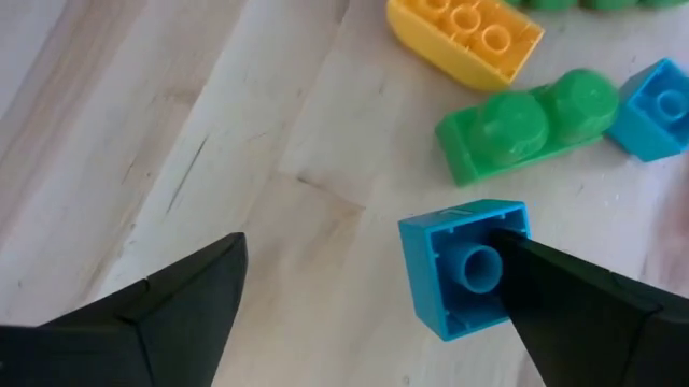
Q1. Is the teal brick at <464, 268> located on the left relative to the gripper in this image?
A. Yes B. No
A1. B

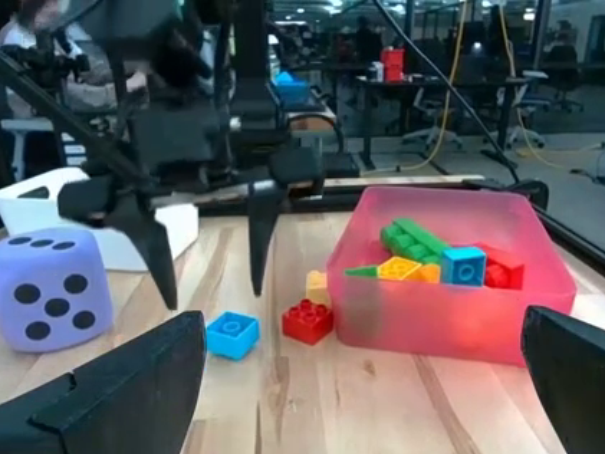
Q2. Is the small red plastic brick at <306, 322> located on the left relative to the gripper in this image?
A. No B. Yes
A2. B

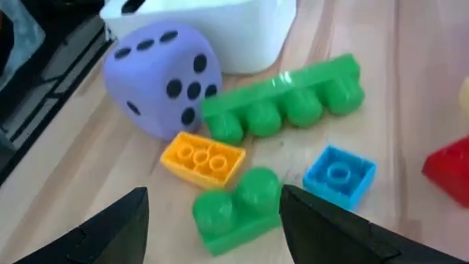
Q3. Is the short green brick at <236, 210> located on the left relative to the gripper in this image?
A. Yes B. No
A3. B

